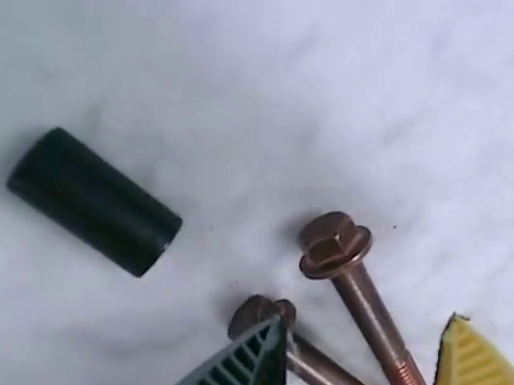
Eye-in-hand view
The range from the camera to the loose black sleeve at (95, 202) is 11 centimeters.
